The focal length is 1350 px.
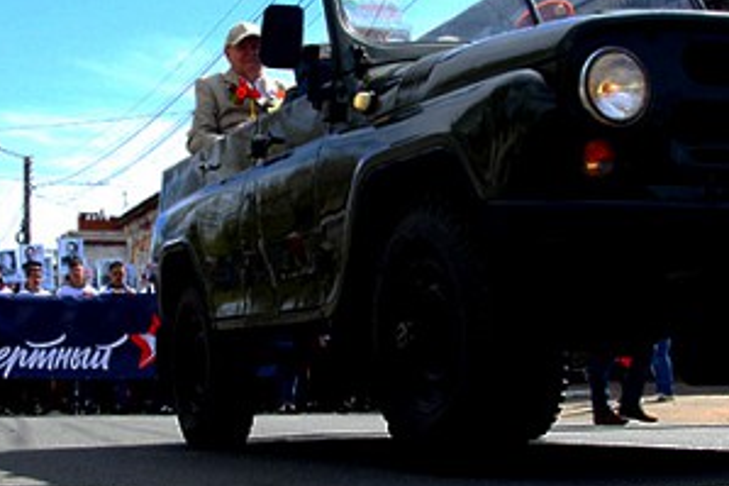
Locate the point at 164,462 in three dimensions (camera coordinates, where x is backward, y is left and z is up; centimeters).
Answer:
(-640, 95, -105)

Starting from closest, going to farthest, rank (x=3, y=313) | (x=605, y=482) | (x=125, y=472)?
(x=605, y=482) < (x=125, y=472) < (x=3, y=313)

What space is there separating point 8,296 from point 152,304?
186 cm

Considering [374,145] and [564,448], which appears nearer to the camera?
[374,145]

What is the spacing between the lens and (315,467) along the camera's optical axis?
5898mm

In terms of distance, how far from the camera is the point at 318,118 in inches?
230

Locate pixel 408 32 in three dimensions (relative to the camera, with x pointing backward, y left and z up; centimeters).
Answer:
(-599, -19, 93)

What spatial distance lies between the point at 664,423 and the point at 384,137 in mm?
6288

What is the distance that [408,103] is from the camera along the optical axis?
5.14m

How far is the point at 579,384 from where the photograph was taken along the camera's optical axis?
21.8m

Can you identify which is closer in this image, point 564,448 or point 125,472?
point 125,472

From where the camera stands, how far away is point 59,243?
1103 inches

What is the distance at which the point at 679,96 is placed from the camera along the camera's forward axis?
15.2 ft

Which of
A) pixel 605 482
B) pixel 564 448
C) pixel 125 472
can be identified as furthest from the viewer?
pixel 564 448

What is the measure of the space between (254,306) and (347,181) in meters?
1.28

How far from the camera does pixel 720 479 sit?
4.74m

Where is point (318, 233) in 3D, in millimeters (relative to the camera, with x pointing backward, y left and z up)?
(-5691, 197, 41)

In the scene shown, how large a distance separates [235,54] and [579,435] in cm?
334

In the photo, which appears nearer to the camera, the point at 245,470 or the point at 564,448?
the point at 245,470

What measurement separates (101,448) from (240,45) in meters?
2.52

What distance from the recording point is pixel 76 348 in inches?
687

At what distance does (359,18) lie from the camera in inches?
235

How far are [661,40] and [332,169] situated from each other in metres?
1.50
